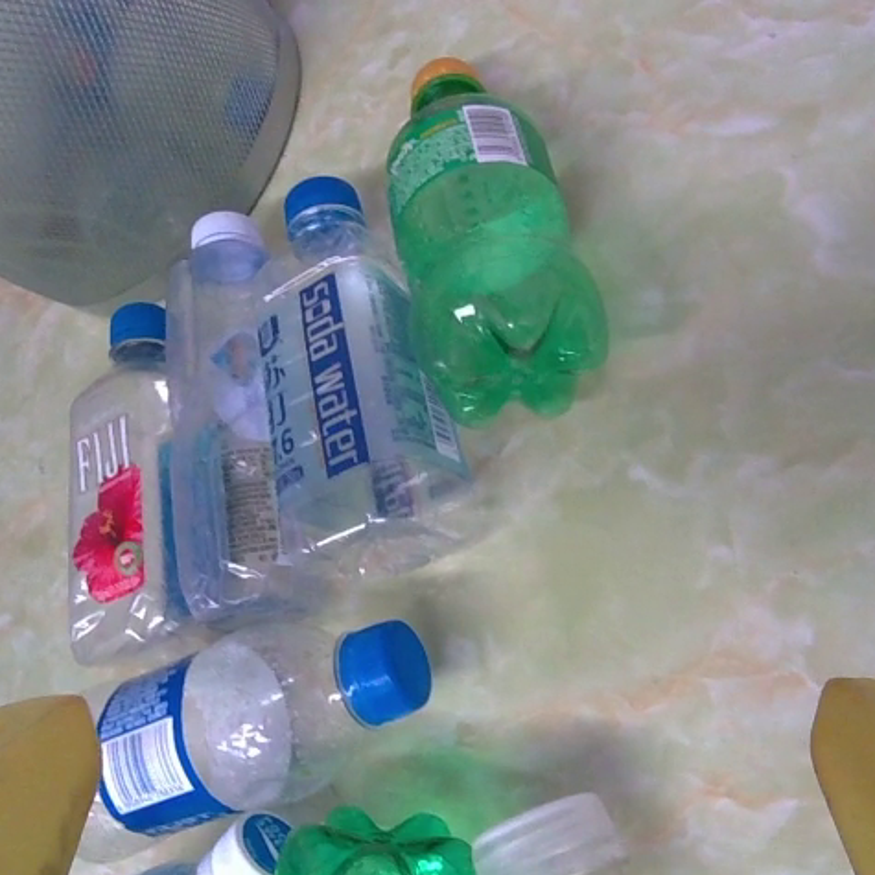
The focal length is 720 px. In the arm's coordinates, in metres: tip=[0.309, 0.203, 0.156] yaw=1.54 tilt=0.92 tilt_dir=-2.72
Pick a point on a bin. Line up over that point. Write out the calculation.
Bin: pixel (67, 129)
Where the gripper would land: (699, 716)
Error right in the image ≈ -0.194 m
Error up in the image ≈ 0.230 m
Image right, in the arm's axes = (cos(yaw), sin(yaw)) = (cos(1.54), sin(1.54)) = (0.031, 1.000)
Image up, in the arm's axes = (-sin(yaw), cos(yaw)) = (-1.000, 0.031)
Move = error right × image right + error up × image up = -0.194 × (0.031, 1.000) + 0.230 × (-1.000, 0.031) = (-0.236, -0.187) m
Target = tip + move = (0.309, 0.203) + (-0.236, -0.187) = (0.073, 0.016) m
Length of the move = √((-0.236)² + (-0.187)²) = 0.301 m
Already lined up (within 0.02 m)? 0.301 ≥ 0.02, so no
